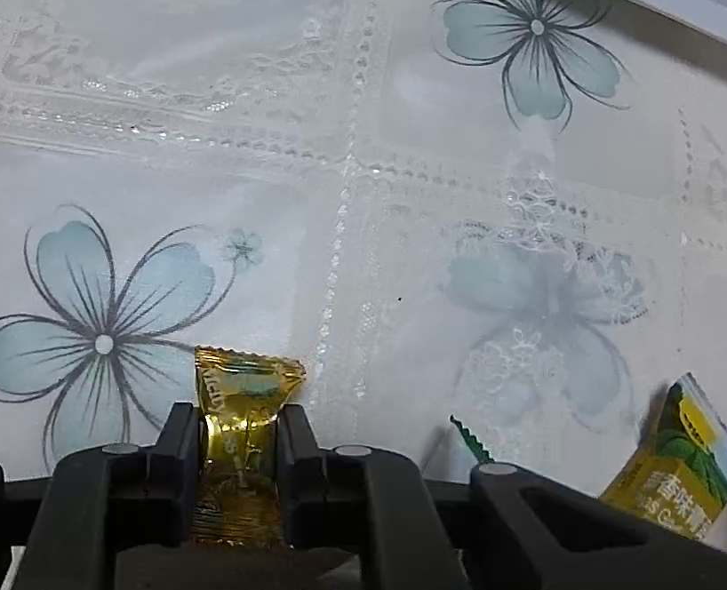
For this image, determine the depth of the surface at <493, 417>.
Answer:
approximately 19.9 centimeters
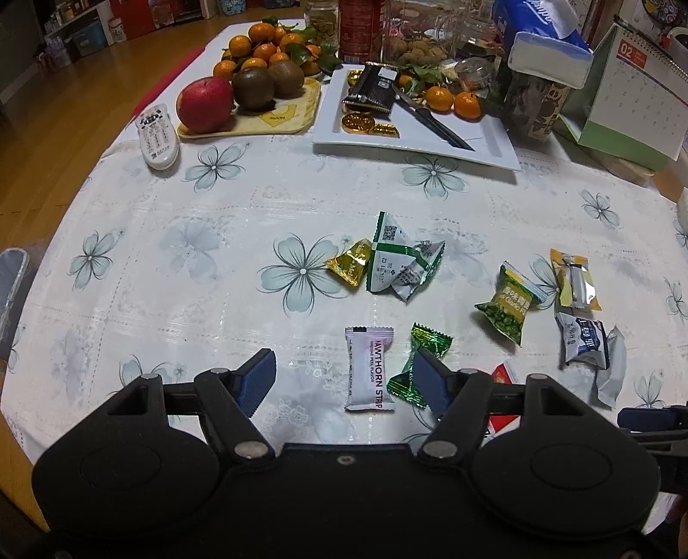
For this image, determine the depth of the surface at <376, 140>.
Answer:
approximately 33.4 centimeters
